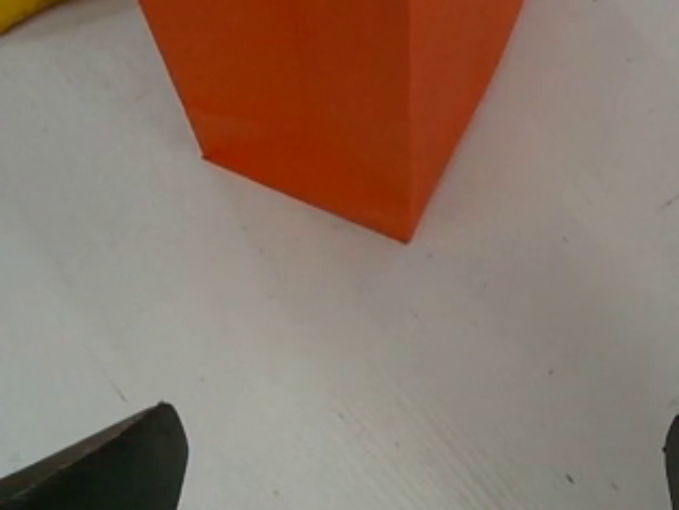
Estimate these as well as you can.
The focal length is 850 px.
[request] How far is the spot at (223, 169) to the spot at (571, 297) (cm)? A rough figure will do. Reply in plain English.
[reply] Straight-line distance, the spot at (223, 169) to the spot at (571, 297): 18 cm.
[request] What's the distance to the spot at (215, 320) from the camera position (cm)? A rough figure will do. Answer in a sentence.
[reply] The distance from the camera to the spot at (215, 320) is 41 cm.
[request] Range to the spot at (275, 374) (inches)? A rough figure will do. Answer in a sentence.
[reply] In camera coordinates, the spot at (275, 374) has a depth of 16 in.
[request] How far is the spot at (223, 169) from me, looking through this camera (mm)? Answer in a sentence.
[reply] Along the camera's viewing axis, the spot at (223, 169) is 436 mm out.
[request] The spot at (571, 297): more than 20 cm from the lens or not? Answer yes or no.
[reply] yes
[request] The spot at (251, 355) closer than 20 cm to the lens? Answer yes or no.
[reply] no
